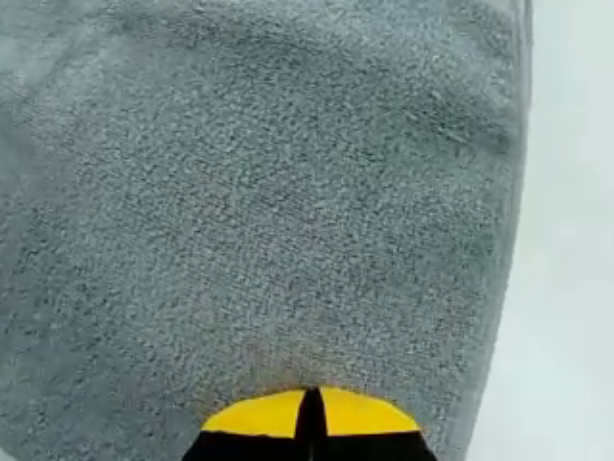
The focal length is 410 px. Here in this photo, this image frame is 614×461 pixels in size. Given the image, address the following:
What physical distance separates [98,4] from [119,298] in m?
0.129

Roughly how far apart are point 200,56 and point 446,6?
111 millimetres

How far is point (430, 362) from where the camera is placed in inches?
4.77

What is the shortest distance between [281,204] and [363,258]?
31 mm

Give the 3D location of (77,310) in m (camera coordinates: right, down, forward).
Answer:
(-0.074, 0.027, 0.115)

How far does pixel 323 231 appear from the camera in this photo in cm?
12.8

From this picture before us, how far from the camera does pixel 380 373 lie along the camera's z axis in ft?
0.390

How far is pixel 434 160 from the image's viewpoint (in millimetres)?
137

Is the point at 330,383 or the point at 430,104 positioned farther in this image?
the point at 430,104

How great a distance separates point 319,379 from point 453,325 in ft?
0.154

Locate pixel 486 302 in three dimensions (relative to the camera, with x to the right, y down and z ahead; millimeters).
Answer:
(62, 25, 129)

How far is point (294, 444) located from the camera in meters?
0.082

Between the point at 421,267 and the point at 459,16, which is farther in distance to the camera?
the point at 459,16

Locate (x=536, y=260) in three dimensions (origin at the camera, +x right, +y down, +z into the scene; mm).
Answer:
(88, 12, 138)

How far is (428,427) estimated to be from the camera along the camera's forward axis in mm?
115

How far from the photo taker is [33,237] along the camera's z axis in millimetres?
119

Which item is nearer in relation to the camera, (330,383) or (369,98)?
(330,383)

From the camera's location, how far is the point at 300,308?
122 mm

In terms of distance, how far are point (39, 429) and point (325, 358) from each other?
103 millimetres

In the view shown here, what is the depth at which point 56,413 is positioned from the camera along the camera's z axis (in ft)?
0.351

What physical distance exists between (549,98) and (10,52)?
0.250 metres
